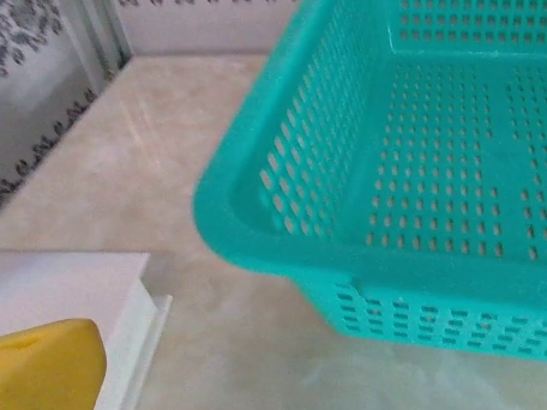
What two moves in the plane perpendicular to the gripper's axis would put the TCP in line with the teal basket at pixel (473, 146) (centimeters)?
It's 9.4 centimeters right and 5.4 centimeters down in the gripper's frame.

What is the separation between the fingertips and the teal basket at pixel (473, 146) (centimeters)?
The gap is 25.5 centimeters.

